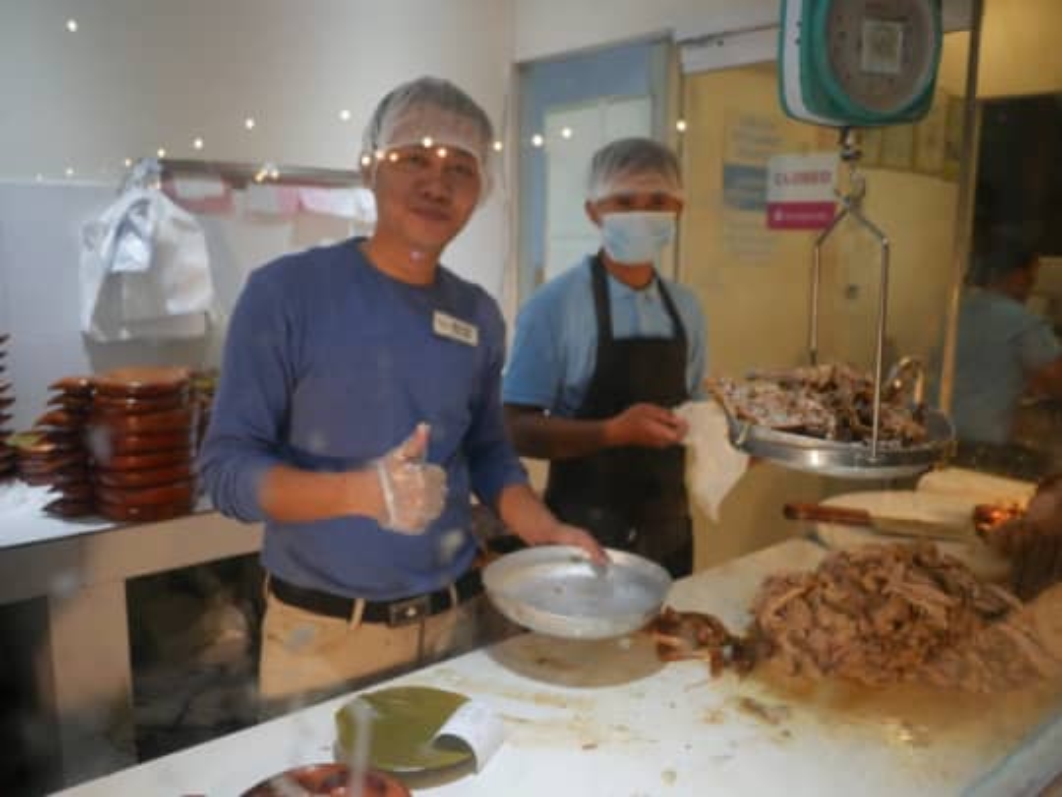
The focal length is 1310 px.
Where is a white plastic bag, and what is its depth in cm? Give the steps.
Pixel: (144, 270)
Edges: (142, 185), (146, 337)
Span in pixels = sqrt((146 - 142)**2 + (337 - 185)**2) = 152 px
Actual span ~ 26.6 cm
Distance = focal length * actual span / span in pixels = 1310 * 26.6 / 152 = 229.2 cm
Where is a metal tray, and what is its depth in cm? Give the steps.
Pixel: (844, 451)
Edges: (730, 441), (948, 453)
Span in pixels = sqrt((948 - 730)**2 + (453 - 441)**2) = 218 px
Actual span ~ 26.9 cm
Distance = focal length * actual span / span in pixels = 1310 * 26.9 / 218 = 161.6 cm
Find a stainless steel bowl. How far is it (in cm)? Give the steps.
Pixel: (577, 591)
Edges: (484, 585), (665, 597)
Span in pixels = sqrt((665 - 484)**2 + (597 - 585)**2) = 181 px
Actual span ~ 24.0 cm
Distance = focal length * actual span / span in pixels = 1310 * 24.0 / 181 = 173.7 cm
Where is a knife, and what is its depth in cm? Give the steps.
Pixel: (880, 522)
Edges: (783, 508), (974, 534)
Span in pixels = sqrt((974 - 783)**2 + (534 - 508)**2) = 193 px
Actual span ~ 31.0 cm
Distance = focal length * actual span / span in pixels = 1310 * 31.0 / 193 = 210.4 cm
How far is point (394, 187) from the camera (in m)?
1.736
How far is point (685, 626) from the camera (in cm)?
173.9
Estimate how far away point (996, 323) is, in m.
2.265
